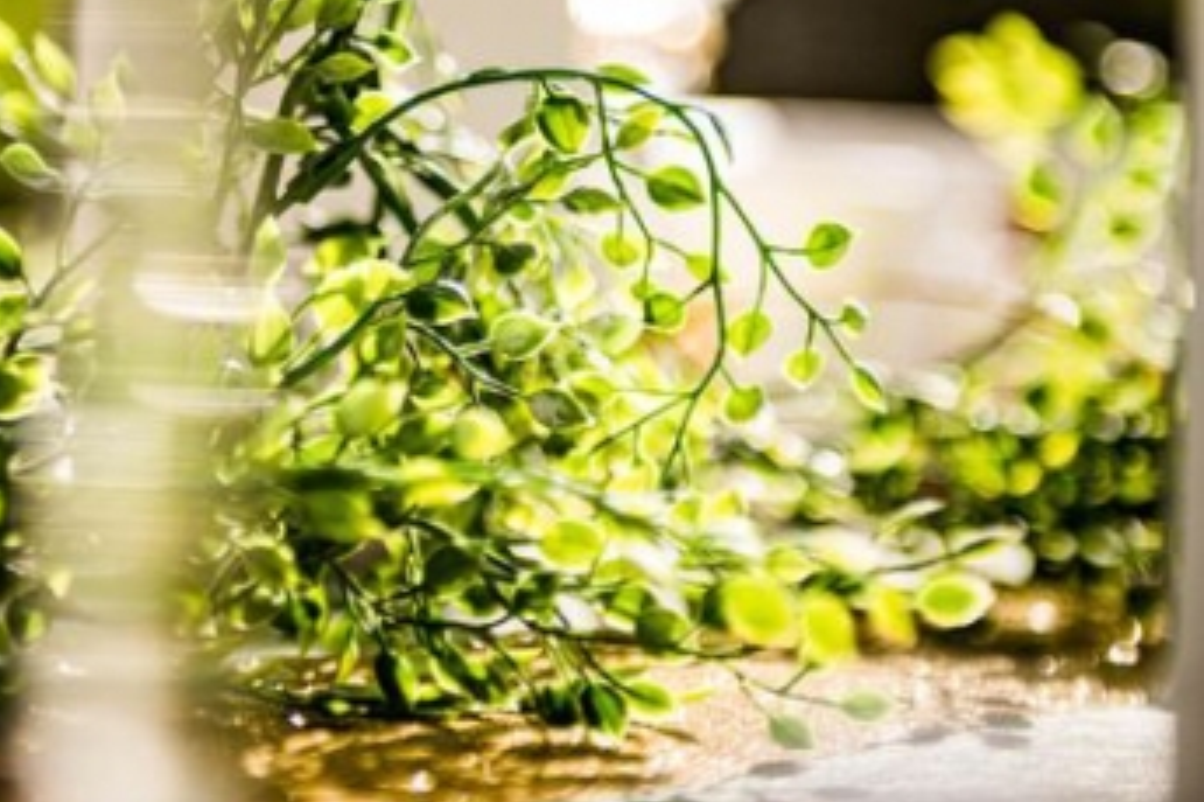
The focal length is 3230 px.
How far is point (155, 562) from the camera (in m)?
0.78
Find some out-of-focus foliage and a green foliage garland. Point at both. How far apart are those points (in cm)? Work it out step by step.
Out-of-focus foliage: pixel (1072, 337), depth ≈ 108.8 cm
Green foliage garland: pixel (376, 348), depth ≈ 85.6 cm
Offset across the image ≈ 23.3 cm
Depth offset = 108.8 − 85.6 = 23.2 cm
Distance = √(offset across the image² + depth offset²) = √(23.3² + 23.2²) = 32.9 cm
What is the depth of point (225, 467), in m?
0.82
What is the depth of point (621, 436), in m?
0.87
